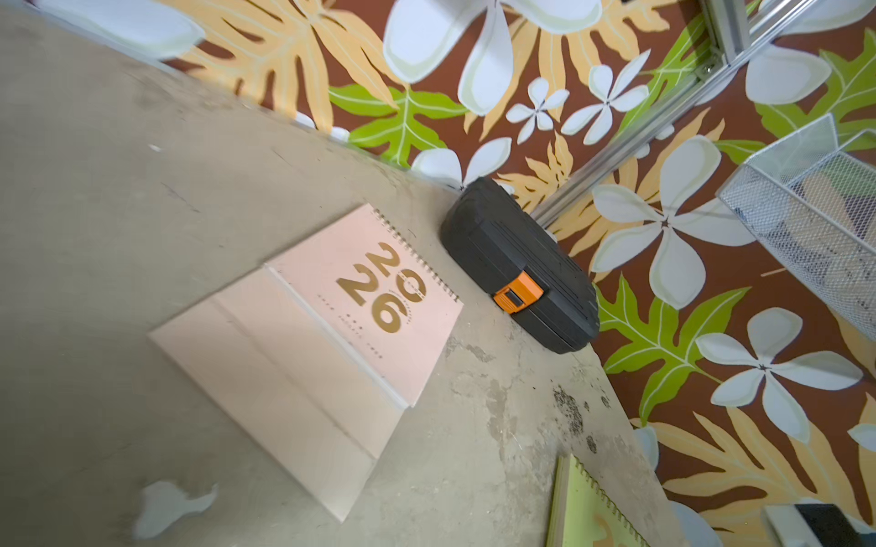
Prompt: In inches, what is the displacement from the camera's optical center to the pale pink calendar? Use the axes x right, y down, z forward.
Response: [-3.0, -0.1, 11.1]

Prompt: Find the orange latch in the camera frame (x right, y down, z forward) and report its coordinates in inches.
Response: [4.1, 0.8, 14.8]

